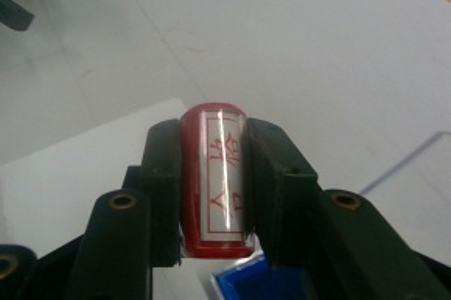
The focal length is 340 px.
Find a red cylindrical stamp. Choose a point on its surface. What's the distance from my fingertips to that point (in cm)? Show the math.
Where the fingertips would meet: pixel (209, 154), depth ≈ 11.2 cm
Red cylindrical stamp: pixel (216, 227), depth ≈ 8.4 cm
Ahead = object depth - fingertip depth = 8.4 - 11.2 = -2.8 cm
Right of the fingertips ≈ 0.0 cm
Down from the fingertips ≈ 1.6 cm
Total distance = √(ahead² + right² + down²) = √((-2.8)² + 0.0² + 1.6²) = 3.2 cm
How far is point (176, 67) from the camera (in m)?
0.309
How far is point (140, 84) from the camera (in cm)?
29.7
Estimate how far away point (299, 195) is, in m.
0.074
